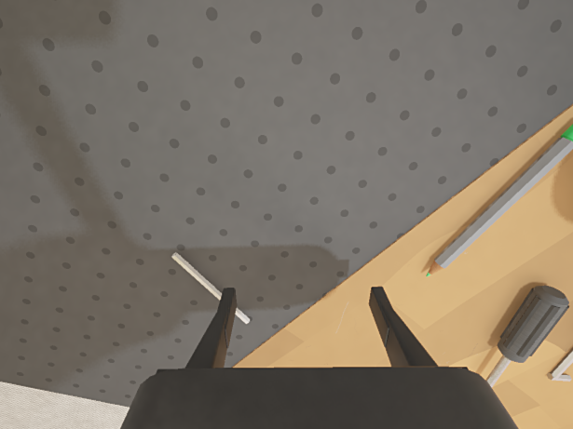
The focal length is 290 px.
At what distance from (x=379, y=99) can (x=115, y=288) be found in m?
0.199

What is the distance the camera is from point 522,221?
180 millimetres

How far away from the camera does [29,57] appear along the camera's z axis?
0.417 feet

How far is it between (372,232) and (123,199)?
14.8 centimetres

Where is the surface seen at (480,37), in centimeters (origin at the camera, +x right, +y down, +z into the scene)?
(9.0, -8.2, 13.3)

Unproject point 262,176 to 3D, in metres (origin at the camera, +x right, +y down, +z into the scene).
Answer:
(-0.014, -0.021, 0.159)

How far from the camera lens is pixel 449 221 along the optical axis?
17.8 centimetres

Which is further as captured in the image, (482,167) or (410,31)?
(482,167)

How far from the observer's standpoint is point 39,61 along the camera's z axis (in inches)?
5.05

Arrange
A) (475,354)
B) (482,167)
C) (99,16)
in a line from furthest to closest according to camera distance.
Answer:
(475,354)
(482,167)
(99,16)

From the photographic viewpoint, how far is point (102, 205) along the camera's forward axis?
16.2 cm

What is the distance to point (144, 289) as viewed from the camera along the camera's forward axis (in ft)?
0.629

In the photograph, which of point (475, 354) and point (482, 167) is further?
point (475, 354)

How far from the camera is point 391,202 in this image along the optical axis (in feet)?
0.560

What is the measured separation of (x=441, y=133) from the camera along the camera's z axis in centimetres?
15.3

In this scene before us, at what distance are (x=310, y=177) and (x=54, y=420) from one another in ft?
6.868

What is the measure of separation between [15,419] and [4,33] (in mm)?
2155
